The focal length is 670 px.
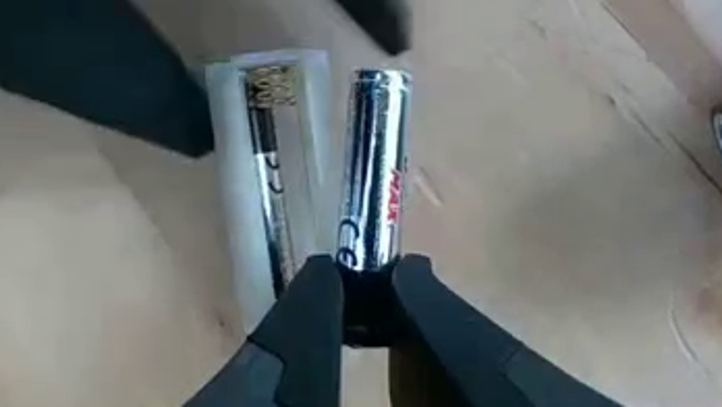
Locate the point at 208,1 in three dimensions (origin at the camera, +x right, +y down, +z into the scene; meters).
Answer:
(-0.029, -0.039, 0.126)

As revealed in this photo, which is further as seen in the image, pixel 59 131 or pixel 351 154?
pixel 59 131

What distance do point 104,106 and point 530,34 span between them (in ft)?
0.236

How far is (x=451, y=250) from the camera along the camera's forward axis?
4.90 inches

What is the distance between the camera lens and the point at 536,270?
0.122 m

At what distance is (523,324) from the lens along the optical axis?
124 mm

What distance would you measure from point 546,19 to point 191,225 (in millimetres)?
76

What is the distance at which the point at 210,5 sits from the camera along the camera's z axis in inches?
4.96

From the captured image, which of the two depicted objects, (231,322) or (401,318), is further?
(231,322)

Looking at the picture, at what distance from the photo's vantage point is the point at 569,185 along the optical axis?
0.119 m

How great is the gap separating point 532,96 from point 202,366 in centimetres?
8.2

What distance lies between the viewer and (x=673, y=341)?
120mm

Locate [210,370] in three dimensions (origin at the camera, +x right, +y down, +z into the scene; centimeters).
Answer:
(-3.1, 3.4, 13.6)

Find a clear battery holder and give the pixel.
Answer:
[268, 175]

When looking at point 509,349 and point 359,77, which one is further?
point 359,77

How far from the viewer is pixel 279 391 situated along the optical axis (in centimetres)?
6.6

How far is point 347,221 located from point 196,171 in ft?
0.134

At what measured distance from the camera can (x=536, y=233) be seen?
121 millimetres
